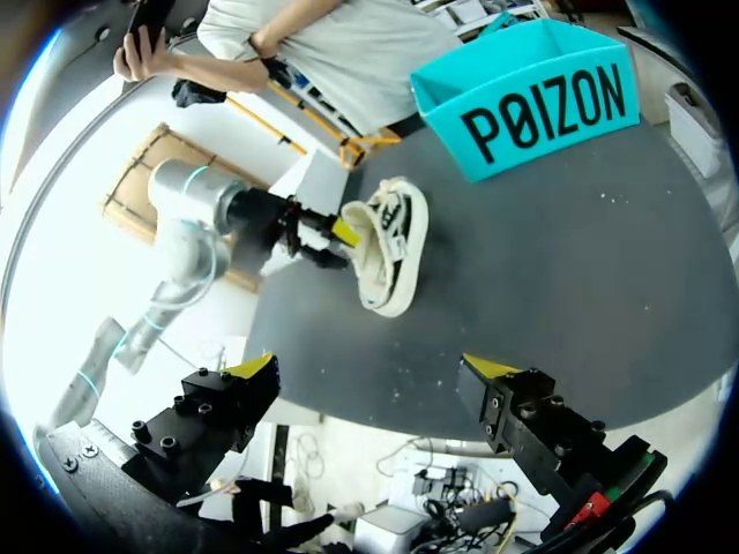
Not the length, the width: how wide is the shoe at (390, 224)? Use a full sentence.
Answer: In reality, the shoe at (390, 224) is 125 mm wide.
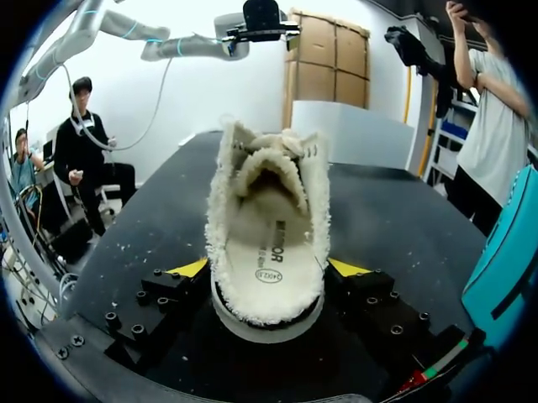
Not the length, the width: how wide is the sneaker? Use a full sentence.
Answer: In reality, the sneaker is 71 mm wide.
